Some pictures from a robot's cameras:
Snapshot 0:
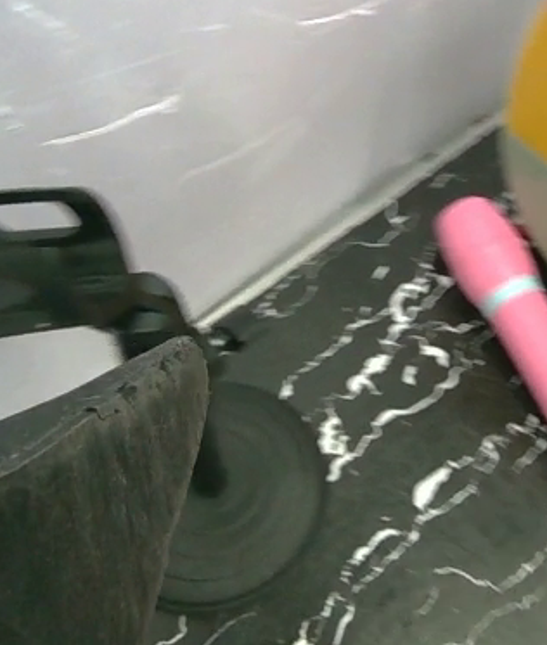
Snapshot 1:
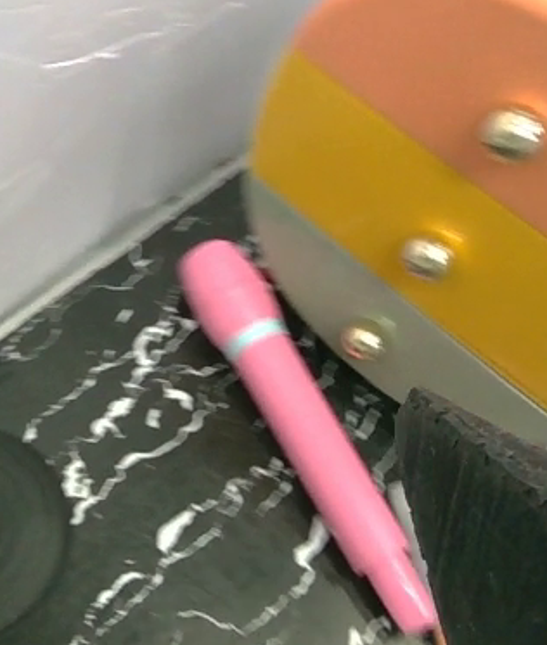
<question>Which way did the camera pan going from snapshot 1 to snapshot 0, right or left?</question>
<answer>left</answer>
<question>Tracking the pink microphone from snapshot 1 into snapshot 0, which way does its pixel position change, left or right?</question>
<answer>right</answer>
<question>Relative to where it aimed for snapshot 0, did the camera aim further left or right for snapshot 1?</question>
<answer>right</answer>
